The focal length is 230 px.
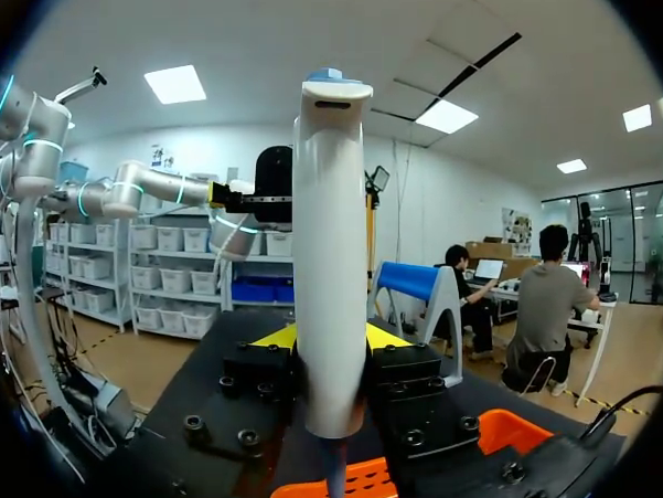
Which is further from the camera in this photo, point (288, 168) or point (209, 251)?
point (209, 251)

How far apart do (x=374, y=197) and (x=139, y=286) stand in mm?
2660

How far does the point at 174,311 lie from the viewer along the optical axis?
1900 mm

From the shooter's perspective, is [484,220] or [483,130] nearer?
[483,130]

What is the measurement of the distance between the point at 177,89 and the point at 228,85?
0.59 metres

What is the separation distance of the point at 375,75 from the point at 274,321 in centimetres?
213.7

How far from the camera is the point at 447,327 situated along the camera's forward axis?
5.660ft

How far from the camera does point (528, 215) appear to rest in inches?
146.22

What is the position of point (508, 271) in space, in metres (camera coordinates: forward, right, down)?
(2.470, 2.370, 0.320)

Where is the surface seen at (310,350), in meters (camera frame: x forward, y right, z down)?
(0.074, -0.007, 0.035)

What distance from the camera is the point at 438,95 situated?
1821mm

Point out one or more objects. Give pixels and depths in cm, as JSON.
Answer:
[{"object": "pipette", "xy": [331, 258], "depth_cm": 7.2}]

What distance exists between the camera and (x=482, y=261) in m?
2.09

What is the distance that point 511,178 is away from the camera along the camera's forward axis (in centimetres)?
362.7

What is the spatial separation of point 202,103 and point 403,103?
7.418 feet

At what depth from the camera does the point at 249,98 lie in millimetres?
2038

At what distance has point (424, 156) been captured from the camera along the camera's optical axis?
3116mm

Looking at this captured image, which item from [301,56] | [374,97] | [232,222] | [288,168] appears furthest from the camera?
[374,97]
